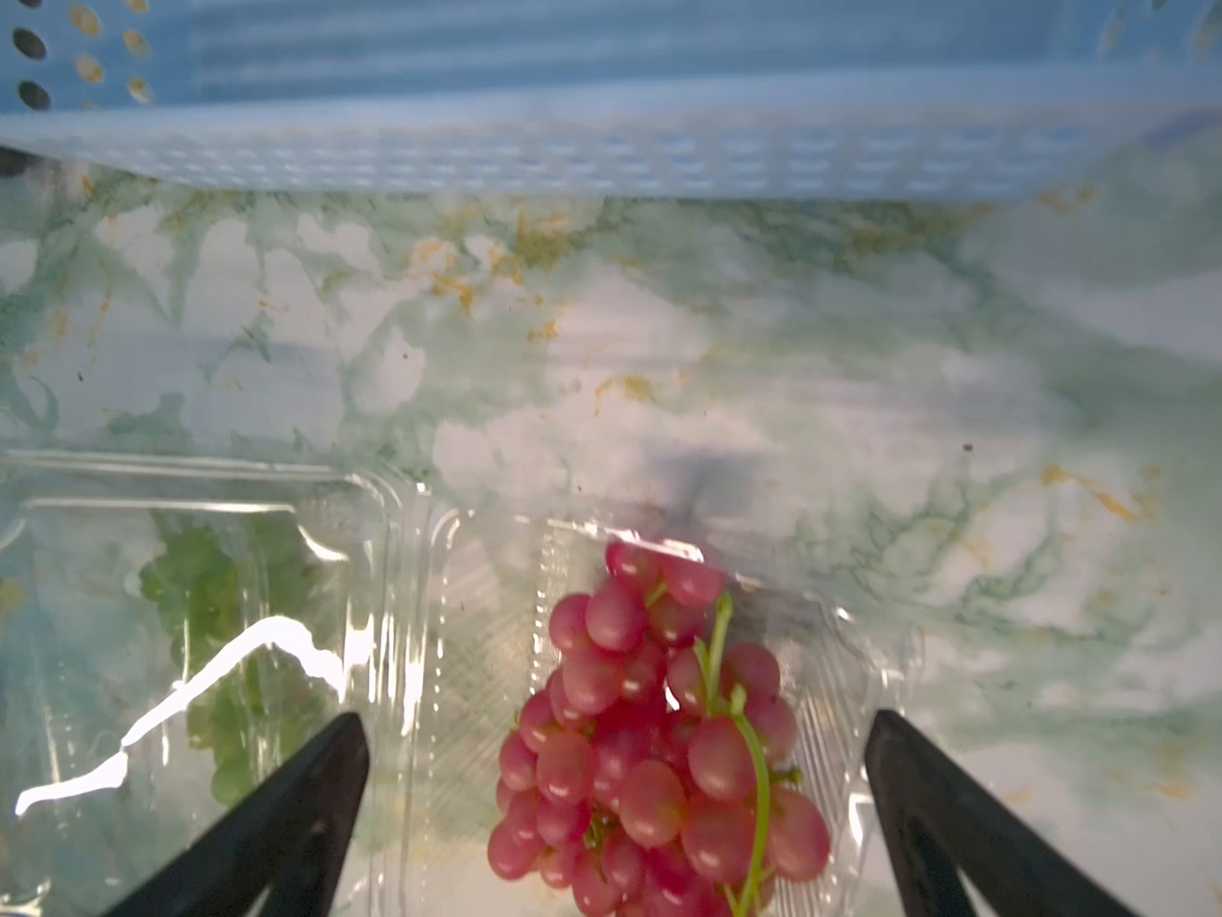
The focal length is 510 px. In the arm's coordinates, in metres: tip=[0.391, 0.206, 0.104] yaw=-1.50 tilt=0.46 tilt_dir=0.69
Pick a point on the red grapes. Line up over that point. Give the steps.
Red grapes: at (651, 755)
Going straight down, the gripper lands at: (658, 615)
Gap right in the picture ≈ -0.001 m
Gap up in the picture ≈ -0.038 m
Picture right, in the arm's axes = (cos(yaw), sin(yaw)) = (cos(-1.50), sin(-1.50)) = (0.071, -0.997)
Picture up, in the arm's axes = (-sin(yaw), cos(yaw)) = (0.997, 0.071)
Move = gap right · picture right + gap up · picture up = -0.001 · (0.071, -0.997) + (-0.038) · (0.997, 0.071) = (-0.038, -0.002) m
Target = tip + move = (0.391, 0.206) + (-0.038, -0.002) = (0.353, 0.204) m
Distance to move = √((-0.038)² + (-0.002)²) = 0.038 m
Lined up before moving (within 0.02 m)? 0.038 ≥ 0.02, so no
